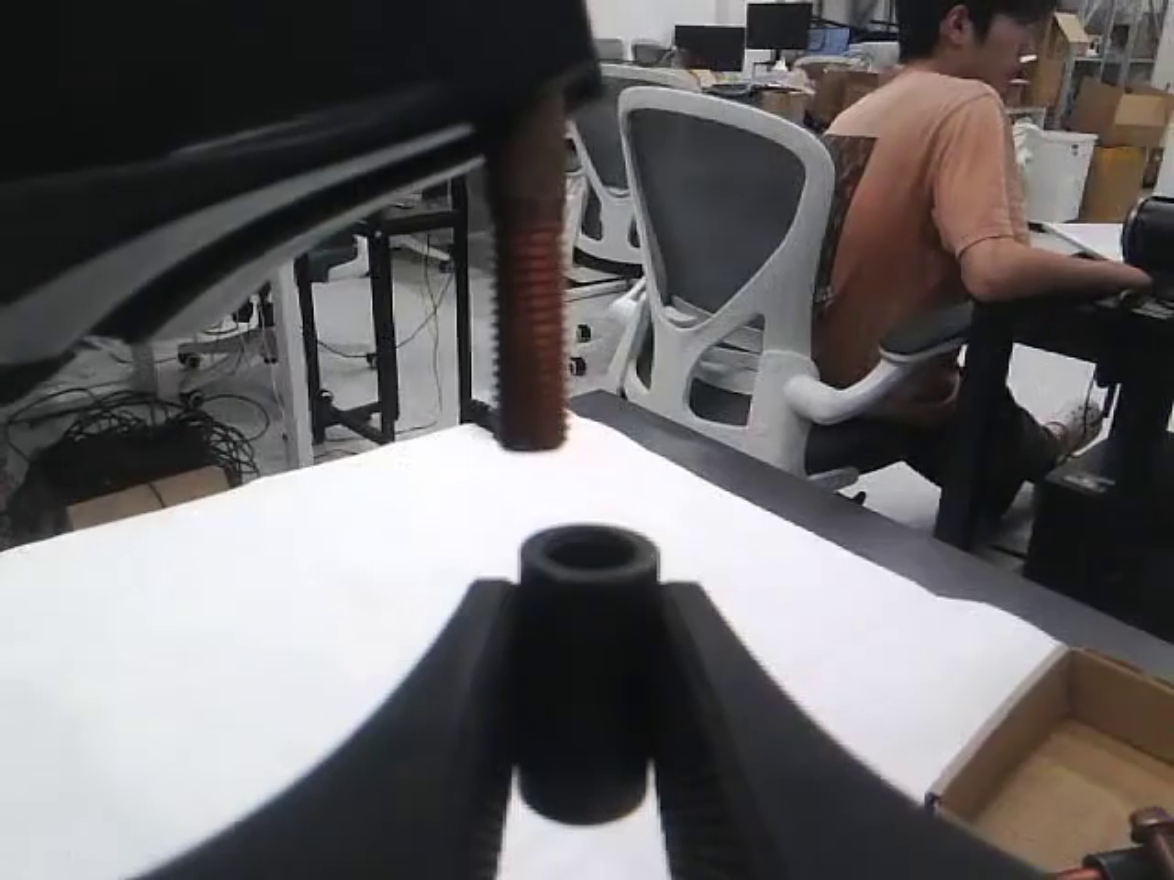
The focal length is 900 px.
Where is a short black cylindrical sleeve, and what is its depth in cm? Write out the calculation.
Position in the image: (587, 670)
Edges: (578, 824), (589, 527)
Span in the image = sqrt((589 - 578)^2 + (824 - 527)^2) = 297 px
Physical span: about 3.6 cm
Depth = focal length * physical span / span in the image = 900 * 3.6 / 297 = 10.9 cm
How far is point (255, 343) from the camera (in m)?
2.762
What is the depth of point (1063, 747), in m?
0.458
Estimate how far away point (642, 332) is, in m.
1.715
